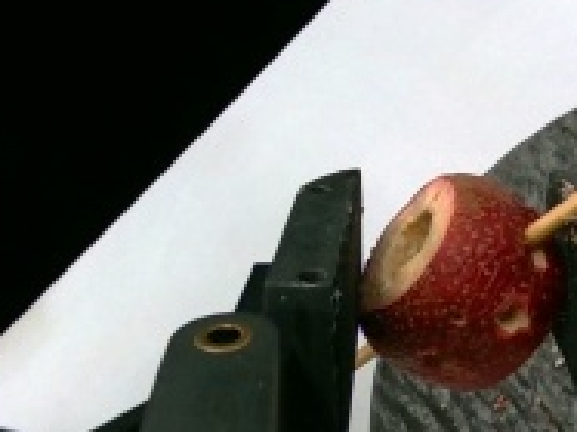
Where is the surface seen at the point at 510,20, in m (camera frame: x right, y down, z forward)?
(0.123, -0.109, 0.353)

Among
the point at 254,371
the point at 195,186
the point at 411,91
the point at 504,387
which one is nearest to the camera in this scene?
the point at 254,371

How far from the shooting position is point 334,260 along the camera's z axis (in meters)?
0.081

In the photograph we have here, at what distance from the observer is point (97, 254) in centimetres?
51.9

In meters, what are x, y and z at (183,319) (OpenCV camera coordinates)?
(-0.056, 0.056, 0.389)

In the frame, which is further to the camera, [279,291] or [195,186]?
[195,186]

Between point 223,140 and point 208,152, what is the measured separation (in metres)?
0.015

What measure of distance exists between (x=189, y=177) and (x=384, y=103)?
171 mm

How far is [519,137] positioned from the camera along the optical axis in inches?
11.47

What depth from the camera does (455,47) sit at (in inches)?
14.72

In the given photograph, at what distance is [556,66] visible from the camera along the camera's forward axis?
30.4cm

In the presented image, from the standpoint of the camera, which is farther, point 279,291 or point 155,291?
point 155,291

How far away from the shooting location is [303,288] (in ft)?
0.249

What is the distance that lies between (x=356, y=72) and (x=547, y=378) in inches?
10.79

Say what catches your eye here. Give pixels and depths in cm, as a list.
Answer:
- cored red fruit (458, 282): 8.5 cm

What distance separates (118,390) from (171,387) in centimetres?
34.1

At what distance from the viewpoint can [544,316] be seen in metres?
0.088

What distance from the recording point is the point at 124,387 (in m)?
0.386
